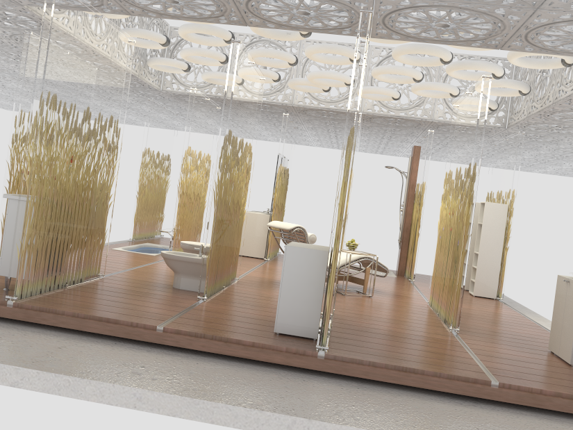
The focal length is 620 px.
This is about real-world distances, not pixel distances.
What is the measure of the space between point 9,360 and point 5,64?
8019 mm

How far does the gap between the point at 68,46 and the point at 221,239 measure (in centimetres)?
243

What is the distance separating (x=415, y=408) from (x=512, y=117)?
24.4ft

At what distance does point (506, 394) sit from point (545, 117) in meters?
5.80

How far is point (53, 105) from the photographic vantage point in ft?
16.5

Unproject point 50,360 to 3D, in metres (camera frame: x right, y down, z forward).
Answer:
(-1.56, 0.96, 4.05)

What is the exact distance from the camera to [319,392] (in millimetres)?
4195

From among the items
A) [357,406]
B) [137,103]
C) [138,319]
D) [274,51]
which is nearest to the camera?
[357,406]

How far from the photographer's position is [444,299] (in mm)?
6786

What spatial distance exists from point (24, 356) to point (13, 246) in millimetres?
1141

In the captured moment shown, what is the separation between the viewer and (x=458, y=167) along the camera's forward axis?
23.0 feet

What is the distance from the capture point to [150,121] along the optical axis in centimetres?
1107

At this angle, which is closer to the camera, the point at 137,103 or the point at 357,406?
the point at 357,406

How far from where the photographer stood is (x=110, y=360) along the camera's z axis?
424cm

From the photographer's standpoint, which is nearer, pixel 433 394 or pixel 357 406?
pixel 357 406

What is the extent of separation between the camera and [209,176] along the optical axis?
10846mm

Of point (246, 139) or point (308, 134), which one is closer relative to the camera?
point (246, 139)

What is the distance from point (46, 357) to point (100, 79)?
2.85 m

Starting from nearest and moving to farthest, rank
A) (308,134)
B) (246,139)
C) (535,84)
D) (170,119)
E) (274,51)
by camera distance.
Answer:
(246,139) < (274,51) < (535,84) < (170,119) < (308,134)

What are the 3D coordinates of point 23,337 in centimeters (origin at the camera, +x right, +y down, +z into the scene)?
(-195, 90, 452)

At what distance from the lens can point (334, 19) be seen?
5.62m

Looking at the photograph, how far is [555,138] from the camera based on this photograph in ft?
36.0

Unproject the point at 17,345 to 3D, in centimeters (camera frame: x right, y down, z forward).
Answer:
(-189, 92, 429)
